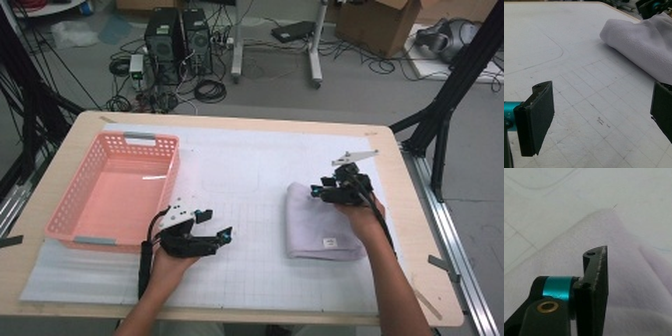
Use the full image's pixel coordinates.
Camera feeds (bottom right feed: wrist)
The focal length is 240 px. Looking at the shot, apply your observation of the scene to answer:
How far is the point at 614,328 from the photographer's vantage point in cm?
15.9

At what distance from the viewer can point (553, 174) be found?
237 mm

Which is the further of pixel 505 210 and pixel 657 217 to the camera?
pixel 505 210

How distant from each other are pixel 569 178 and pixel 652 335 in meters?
0.158

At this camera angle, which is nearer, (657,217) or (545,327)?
(545,327)

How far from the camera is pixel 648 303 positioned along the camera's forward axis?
6.45 inches

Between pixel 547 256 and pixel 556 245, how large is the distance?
11 mm

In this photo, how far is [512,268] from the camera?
0.639ft

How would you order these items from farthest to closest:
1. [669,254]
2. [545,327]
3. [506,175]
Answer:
[506,175] > [669,254] > [545,327]

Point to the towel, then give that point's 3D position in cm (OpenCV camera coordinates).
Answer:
(625, 261), at (2.9, 0.8, 18.1)

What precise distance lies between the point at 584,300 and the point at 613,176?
17.4 centimetres

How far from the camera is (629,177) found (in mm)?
221

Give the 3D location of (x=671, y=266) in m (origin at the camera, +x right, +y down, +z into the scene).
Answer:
(0.062, 0.011, 0.173)

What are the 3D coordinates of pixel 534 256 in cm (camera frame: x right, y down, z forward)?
(-4.1, 0.4, 19.7)

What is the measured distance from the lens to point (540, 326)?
2.49 inches

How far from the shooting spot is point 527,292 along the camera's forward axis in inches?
7.21

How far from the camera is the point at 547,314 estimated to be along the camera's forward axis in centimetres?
6.8

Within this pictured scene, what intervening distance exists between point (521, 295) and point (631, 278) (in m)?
0.081
